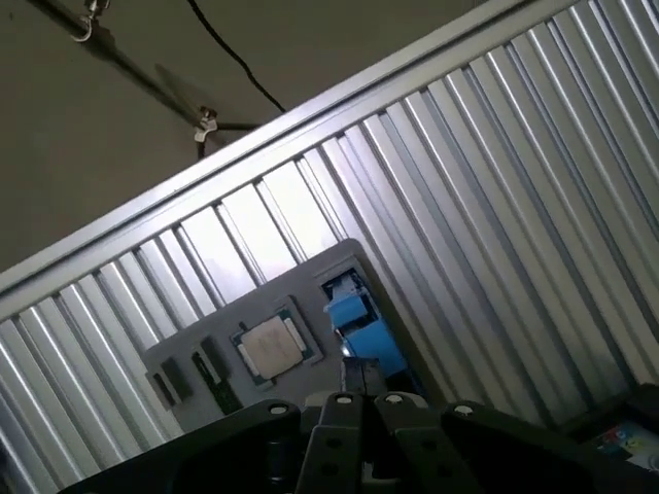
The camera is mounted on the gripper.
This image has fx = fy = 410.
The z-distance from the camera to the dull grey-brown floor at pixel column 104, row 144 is 109cm.
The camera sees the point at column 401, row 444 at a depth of 9cm.
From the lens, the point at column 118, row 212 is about 34cm away.
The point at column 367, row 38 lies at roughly 106cm from the camera.
